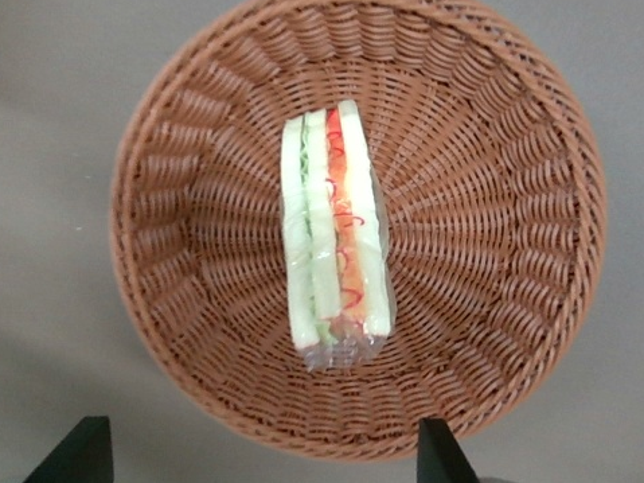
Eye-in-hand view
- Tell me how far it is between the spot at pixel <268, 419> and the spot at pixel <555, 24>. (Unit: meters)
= 0.312
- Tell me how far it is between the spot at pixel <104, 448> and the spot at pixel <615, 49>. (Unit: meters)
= 0.356
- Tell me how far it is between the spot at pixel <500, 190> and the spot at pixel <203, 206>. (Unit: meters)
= 0.196
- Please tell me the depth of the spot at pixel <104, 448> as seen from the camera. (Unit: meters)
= 0.139
